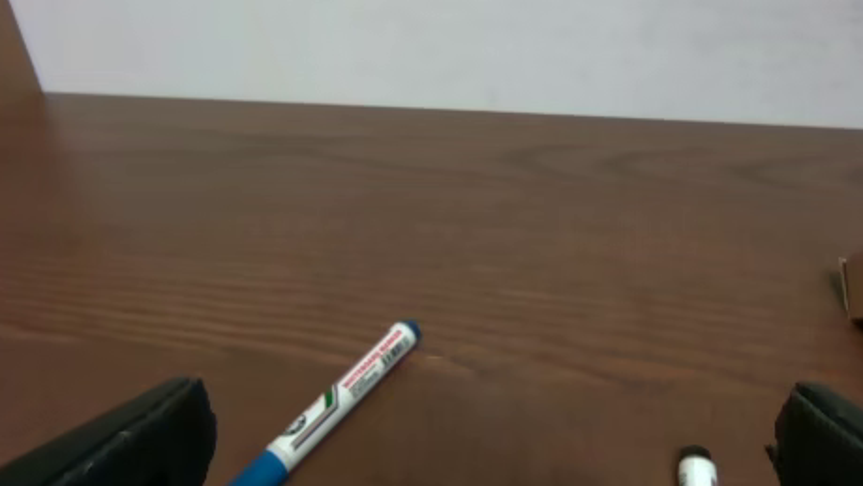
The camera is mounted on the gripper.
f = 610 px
### hmm, the blue marker at x=265, y=479... left of my hand or right?
left

### how much further forward from fingertips to the blue marker at x=265, y=479
Report lengths in centimetres.
10.8

